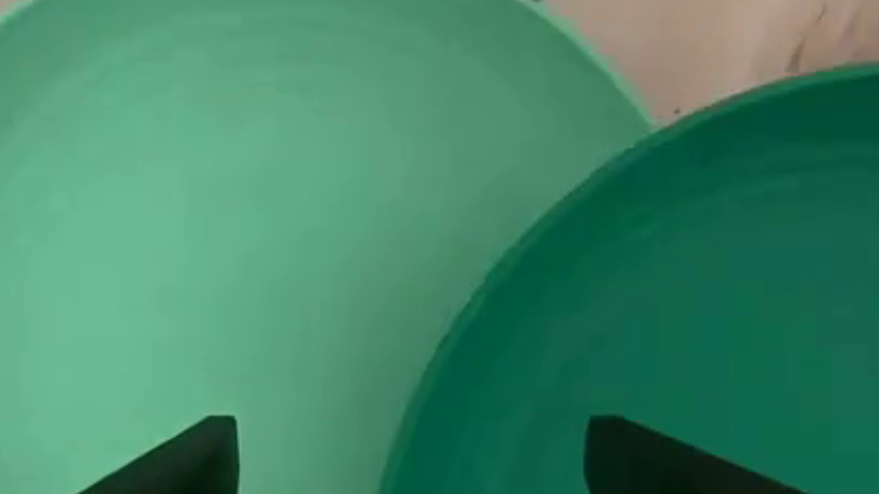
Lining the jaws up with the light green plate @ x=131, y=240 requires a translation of 8.1 cm left and 0.6 cm up.
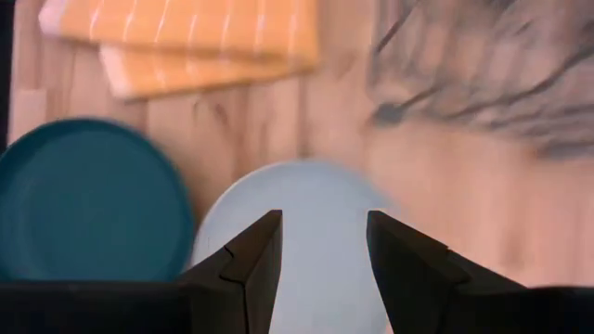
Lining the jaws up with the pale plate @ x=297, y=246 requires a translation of 1.3 cm left and 12.0 cm down.
